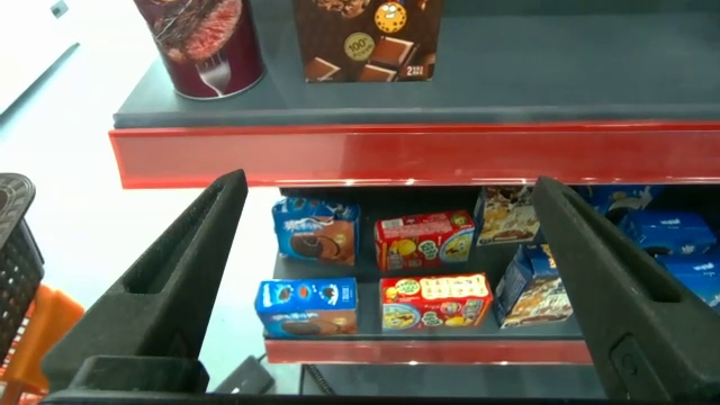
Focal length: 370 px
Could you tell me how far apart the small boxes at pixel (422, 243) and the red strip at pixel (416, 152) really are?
Somewhere around 35 cm.

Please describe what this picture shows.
The picture shows a gripper with two dark fingers in front of store-style shelves holding small packaged food items, with a can and a brown box on the upper shelf.

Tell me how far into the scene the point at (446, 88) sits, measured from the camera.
About 25 cm from the camera.

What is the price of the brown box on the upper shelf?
The price of the brown box cannot be determined from this photo.

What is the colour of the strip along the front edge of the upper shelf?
Red.

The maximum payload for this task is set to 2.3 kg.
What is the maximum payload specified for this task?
The maximum payload specified is 2.3 kg.

